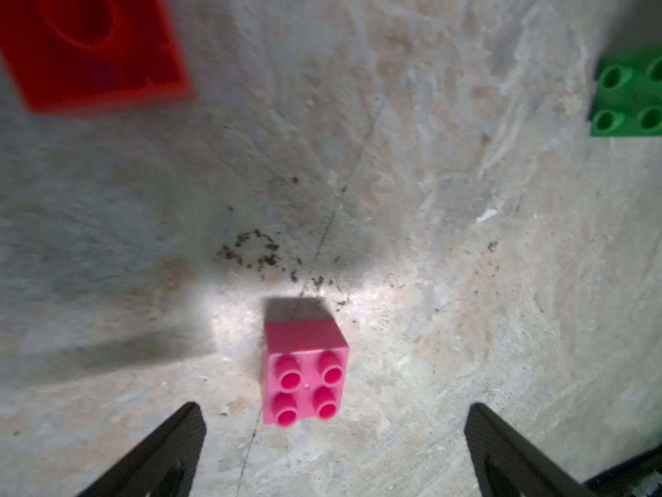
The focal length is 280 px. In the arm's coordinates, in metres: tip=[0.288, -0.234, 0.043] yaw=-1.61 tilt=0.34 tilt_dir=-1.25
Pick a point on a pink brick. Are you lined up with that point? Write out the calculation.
Pink brick: pixel (306, 378)
Spot straight below the gripper: (323, 380)
Error right in the image ≈ -0.006 m
Error up in the image ≈ 0.000 m
Image right, in the arm's axes = (cos(yaw), sin(yaw)) = (cos(-1.61), sin(-1.61)) = (-0.039, -0.999)
Image up, in the arm's axes = (-sin(yaw), cos(yaw)) = (0.999, -0.039)
Move = error right * image right + error up * image up = -0.006 * (-0.039, -0.999) + 0.000 * (0.999, -0.039) = (0.000, 0.006) m
New position = tip + move = (0.288, -0.234) + (0.000, 0.006) = (0.288, -0.228) m
Length of the move = sqrt(0.000^2 + 0.006^2) = 0.006 m
Lined up (within 0.02 m)? 0.006 < 0.02, so yes
